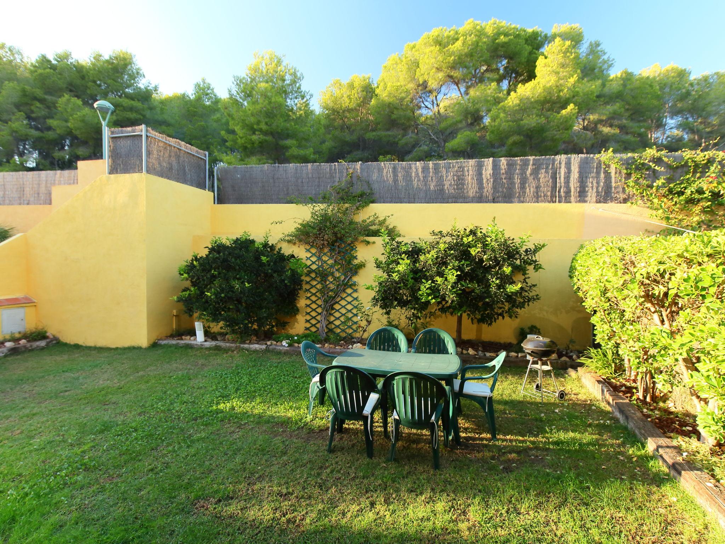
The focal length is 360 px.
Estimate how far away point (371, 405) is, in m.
2.795
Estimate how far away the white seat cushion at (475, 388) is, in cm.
313.3
